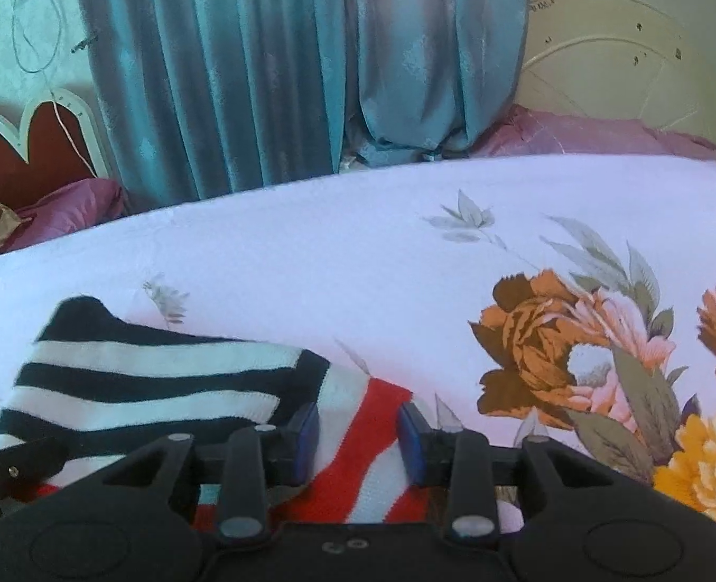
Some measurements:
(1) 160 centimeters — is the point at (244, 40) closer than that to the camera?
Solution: Yes
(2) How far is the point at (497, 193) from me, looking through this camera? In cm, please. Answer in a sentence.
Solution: Relative to the camera, the point at (497, 193) sits at a depth of 31.6 centimeters.
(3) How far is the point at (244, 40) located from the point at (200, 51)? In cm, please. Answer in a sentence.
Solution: As the crow flies, the point at (244, 40) to the point at (200, 51) is 15.8 centimeters.
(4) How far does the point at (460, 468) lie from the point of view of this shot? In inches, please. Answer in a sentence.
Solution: The camera sees the point at (460, 468) at a depth of 3.0 inches.
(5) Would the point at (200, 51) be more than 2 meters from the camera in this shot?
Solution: No
